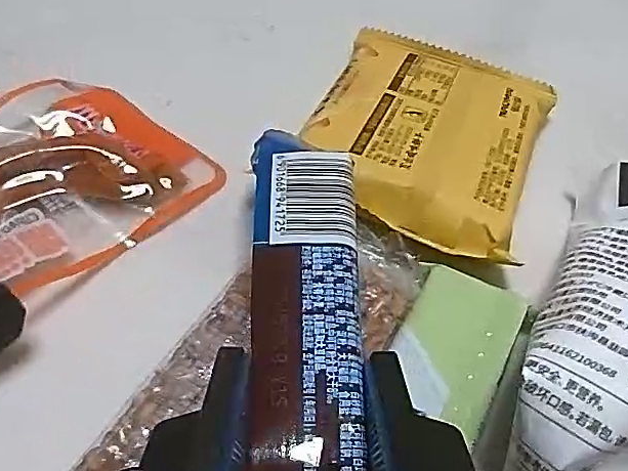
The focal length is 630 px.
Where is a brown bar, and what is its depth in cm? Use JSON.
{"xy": [308, 323], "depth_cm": 12.4}
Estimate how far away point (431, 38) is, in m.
0.267
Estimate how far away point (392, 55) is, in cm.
22.4
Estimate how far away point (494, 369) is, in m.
0.142
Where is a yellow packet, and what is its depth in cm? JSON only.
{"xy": [431, 148], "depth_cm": 18.7}
